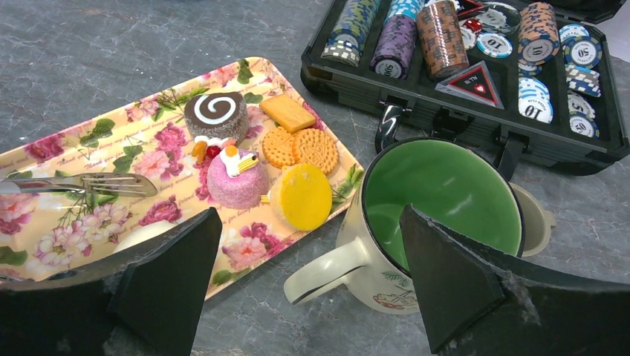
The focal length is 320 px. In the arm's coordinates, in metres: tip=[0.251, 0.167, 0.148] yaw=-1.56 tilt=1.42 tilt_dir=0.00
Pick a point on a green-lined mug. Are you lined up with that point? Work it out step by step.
Green-lined mug: at (427, 173)
Where the gripper would land, going straight down: (297, 281)
Gap right in the picture ≈ 0.095 m
Gap up in the picture ≈ 0.066 m
Picture right, in the arm's axes = (cos(yaw), sin(yaw)) = (cos(-1.56), sin(-1.56)) = (0.011, -1.000)
Picture up, in the arm's axes = (-sin(yaw), cos(yaw)) = (1.000, 0.011)
Move = gap right * picture right + gap up * picture up = 0.095 * (0.011, -1.000) + 0.066 * (1.000, 0.011) = (0.067, -0.094) m
Target = tip + move = (0.251, 0.167) + (0.067, -0.094) = (0.318, 0.073) m
Distance to move = sqrt(0.067^2 + (-0.094)^2) = 0.115 m
Lined up (within 0.02 m)? 0.115 >= 0.02, so no
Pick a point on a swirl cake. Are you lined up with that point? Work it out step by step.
Swirl cake: at (215, 111)
Where the gripper would land, going straight down: (297, 281)
Gap right in the picture ≈ -0.081 m
Gap up in the picture ≈ 0.144 m
Picture right, in the arm's axes = (cos(yaw), sin(yaw)) = (cos(-1.56), sin(-1.56)) = (0.011, -1.000)
Picture up, in the arm's axes = (-sin(yaw), cos(yaw)) = (1.000, 0.011)
Move = gap right * picture right + gap up * picture up = -0.081 * (0.011, -1.000) + 0.144 * (1.000, 0.011) = (0.143, 0.083) m
Target = tip + move = (0.251, 0.167) + (0.143, 0.083) = (0.394, 0.250) m
Distance to move = sqrt(0.143^2 + 0.083^2) = 0.165 m
Lined up (within 0.02 m)? 0.165 >= 0.02, so no
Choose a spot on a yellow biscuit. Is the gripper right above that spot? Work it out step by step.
Yellow biscuit: at (313, 148)
Where the gripper would land, going straight down: (297, 281)
Gap right in the picture ≈ 0.011 m
Gap up in the picture ≈ 0.118 m
Picture right, in the arm's axes = (cos(yaw), sin(yaw)) = (cos(-1.56), sin(-1.56)) = (0.011, -1.000)
Picture up, in the arm's axes = (-sin(yaw), cos(yaw)) = (1.000, 0.011)
Move = gap right * picture right + gap up * picture up = 0.011 * (0.011, -1.000) + 0.118 * (1.000, 0.011) = (0.118, -0.010) m
Target = tip + move = (0.251, 0.167) + (0.118, -0.010) = (0.369, 0.157) m
Distance to move = sqrt(0.118^2 + (-0.010)^2) = 0.118 m
Lined up (within 0.02 m)? 0.118 >= 0.02, so no
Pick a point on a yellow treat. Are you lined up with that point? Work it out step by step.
Yellow treat: at (283, 109)
Where the gripper would land, going straight down: (297, 281)
Gap right in the picture ≈ -0.020 m
Gap up in the picture ≈ 0.169 m
Picture right, in the arm's axes = (cos(yaw), sin(yaw)) = (cos(-1.56), sin(-1.56)) = (0.011, -1.000)
Picture up, in the arm's axes = (-sin(yaw), cos(yaw)) = (1.000, 0.011)
Move = gap right * picture right + gap up * picture up = -0.020 * (0.011, -1.000) + 0.169 * (1.000, 0.011) = (0.169, 0.022) m
Target = tip + move = (0.251, 0.167) + (0.169, 0.022) = (0.420, 0.189) m
Distance to move = sqrt(0.169^2 + 0.022^2) = 0.170 m
Lined up (within 0.02 m)? 0.170 >= 0.02, so no
